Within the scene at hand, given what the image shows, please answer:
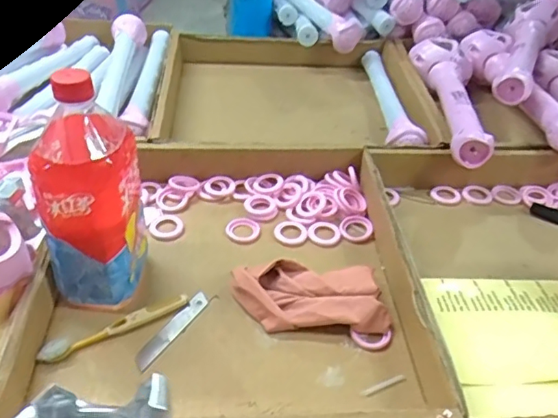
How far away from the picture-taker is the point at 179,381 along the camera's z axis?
46.2cm

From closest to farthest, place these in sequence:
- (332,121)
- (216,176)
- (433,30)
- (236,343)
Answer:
(236,343), (216,176), (332,121), (433,30)

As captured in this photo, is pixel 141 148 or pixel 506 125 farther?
pixel 506 125

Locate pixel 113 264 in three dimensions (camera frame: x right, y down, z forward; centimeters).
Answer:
(-14.7, 5.0, 48.8)

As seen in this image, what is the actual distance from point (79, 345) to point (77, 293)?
0.162 ft

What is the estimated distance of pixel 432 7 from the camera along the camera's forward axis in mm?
954

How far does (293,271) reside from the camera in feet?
1.80

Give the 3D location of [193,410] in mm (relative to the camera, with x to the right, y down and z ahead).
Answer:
(-68, 161, 441)

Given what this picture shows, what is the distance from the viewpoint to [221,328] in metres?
0.51

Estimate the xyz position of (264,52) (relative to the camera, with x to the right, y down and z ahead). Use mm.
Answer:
(-25, -262, 922)

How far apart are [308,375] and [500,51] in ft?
2.10

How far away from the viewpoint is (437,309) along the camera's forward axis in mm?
533

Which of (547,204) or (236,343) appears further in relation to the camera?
(547,204)

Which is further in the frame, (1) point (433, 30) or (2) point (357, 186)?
(1) point (433, 30)

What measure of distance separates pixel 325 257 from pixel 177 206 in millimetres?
183

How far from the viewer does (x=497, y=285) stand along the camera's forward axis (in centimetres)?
56.8

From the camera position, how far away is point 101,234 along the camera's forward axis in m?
0.47

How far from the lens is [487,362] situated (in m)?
0.50

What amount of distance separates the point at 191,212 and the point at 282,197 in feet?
0.36

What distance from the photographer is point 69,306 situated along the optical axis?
0.53 meters

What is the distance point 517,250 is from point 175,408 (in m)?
0.41

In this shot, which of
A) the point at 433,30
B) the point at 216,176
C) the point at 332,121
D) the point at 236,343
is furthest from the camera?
the point at 433,30

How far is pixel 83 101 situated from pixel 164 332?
0.710 feet
